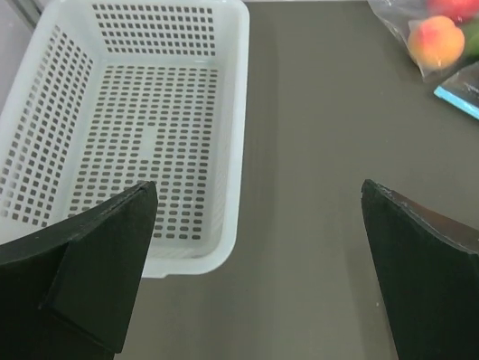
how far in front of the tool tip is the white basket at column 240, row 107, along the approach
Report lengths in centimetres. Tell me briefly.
19.9 cm forward.
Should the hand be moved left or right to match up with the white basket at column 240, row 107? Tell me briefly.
Going by the photo, left.
